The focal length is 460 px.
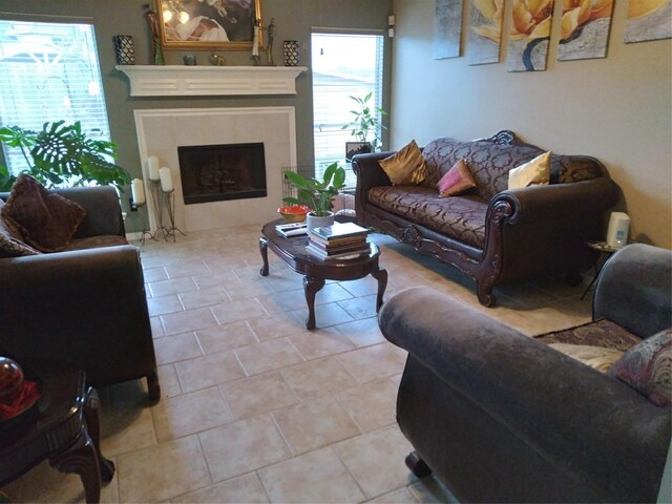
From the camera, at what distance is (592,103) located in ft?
10.4

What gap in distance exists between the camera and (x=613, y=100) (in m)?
3.02

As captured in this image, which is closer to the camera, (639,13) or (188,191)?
(639,13)

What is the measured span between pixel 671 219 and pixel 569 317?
0.87 metres

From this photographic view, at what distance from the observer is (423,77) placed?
15.5 ft

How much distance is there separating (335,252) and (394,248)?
1.59 meters

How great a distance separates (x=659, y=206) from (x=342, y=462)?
2.55 m

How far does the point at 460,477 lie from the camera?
1.32 meters

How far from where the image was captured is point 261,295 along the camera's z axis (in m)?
3.16

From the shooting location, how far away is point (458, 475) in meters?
1.33

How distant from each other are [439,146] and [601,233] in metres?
1.63

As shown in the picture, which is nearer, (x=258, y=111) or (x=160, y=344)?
(x=160, y=344)

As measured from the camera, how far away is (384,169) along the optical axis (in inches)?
165

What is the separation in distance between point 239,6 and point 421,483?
4.30 meters

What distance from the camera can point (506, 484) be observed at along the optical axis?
115cm

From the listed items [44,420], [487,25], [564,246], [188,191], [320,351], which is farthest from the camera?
[188,191]

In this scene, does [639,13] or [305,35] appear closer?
[639,13]

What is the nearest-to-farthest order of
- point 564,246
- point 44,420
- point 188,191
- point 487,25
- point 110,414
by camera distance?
point 44,420 < point 110,414 < point 564,246 < point 487,25 < point 188,191

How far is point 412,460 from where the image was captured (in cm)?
163

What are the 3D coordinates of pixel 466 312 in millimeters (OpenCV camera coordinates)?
(362, 167, 1262)

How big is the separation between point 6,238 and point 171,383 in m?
0.94

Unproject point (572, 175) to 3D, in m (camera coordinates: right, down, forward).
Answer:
(1.57, -0.50, 3.01)

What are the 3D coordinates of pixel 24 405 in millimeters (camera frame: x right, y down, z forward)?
(-872, 431, 1277)
